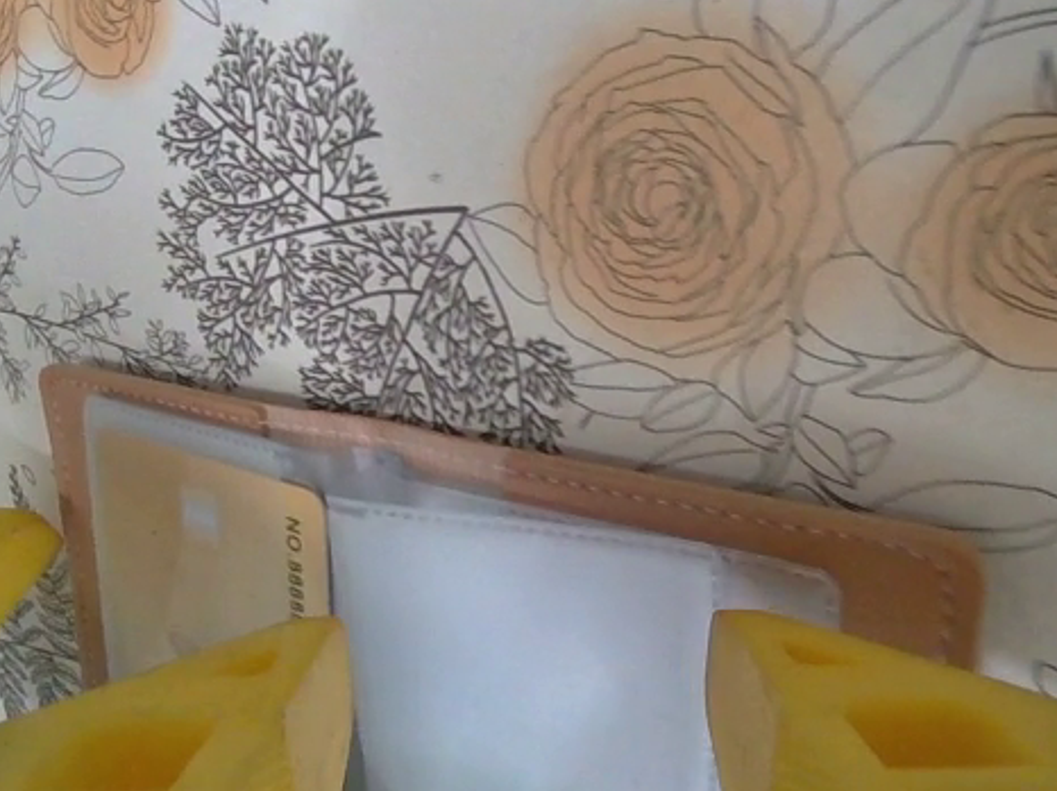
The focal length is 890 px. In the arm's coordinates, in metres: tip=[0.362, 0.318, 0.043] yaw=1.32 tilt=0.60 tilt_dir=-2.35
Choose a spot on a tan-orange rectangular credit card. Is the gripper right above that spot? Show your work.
Tan-orange rectangular credit card: pixel (207, 545)
Spot straight below the gripper: (621, 572)
Offset right in the image ≈ -0.071 m
Offset up in the image ≈ -0.009 m, after correcting for the viewing angle (in raw pixels, the point is above the landing spot)
Image right, in the arm's axes = (cos(yaw), sin(yaw)) = (cos(1.32), sin(1.32)) = (0.248, 0.969)
Image up, in the arm's axes = (-sin(yaw), cos(yaw)) = (-0.969, 0.248)
Move = offset right * image right + offset up * image up = -0.071 * (0.248, 0.969) + (-0.009) * (-0.969, 0.248) = (-0.009, -0.071) m
Goal = tip + move = (0.362, 0.318) + (-0.009, -0.071) = (0.353, 0.247) m
Distance to move = sqrt((-0.009)^2 + (-0.071)^2) = 0.072 m
Lined up (within 0.02 m)? 0.072 >= 0.02, so no
